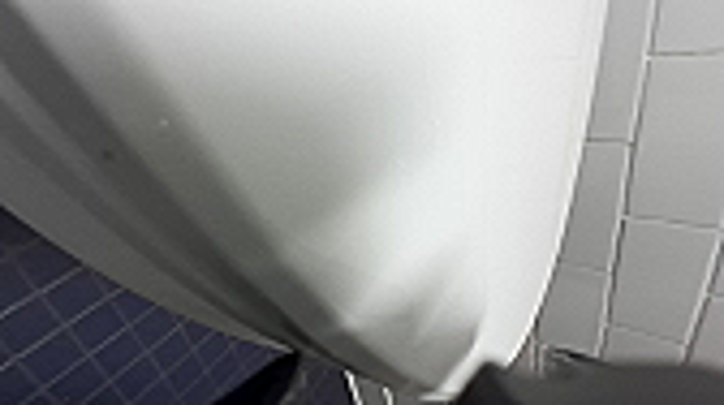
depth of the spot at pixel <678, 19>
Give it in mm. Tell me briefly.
304mm or so.
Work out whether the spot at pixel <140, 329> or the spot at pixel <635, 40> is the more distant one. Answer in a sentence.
My answer is the spot at pixel <140, 329>.
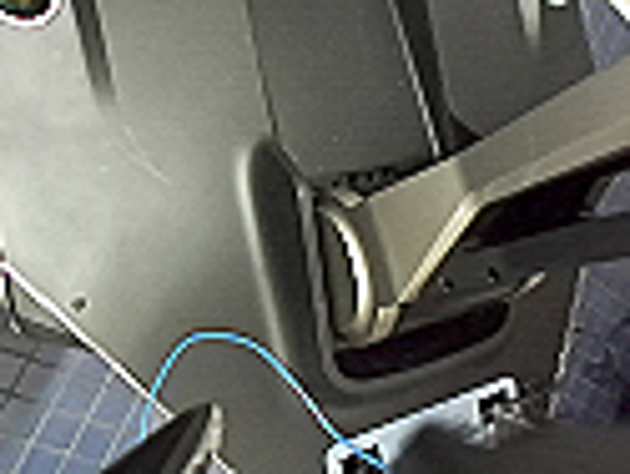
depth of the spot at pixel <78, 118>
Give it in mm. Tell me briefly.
332mm or so.
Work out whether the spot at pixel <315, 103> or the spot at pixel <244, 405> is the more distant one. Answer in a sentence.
My answer is the spot at pixel <315, 103>.
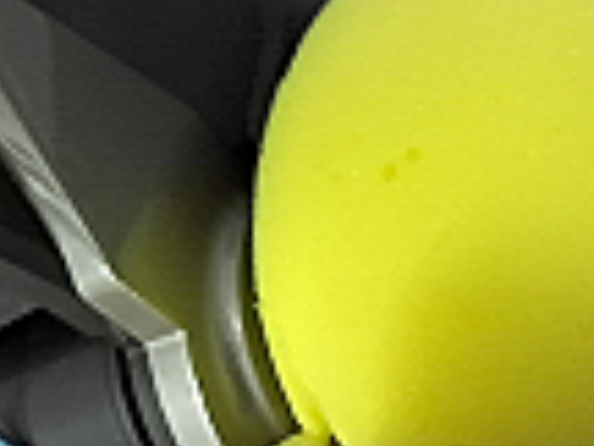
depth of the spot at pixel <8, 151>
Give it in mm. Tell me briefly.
126mm or so.
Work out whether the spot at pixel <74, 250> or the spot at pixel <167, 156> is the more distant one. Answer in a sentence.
My answer is the spot at pixel <167, 156>.
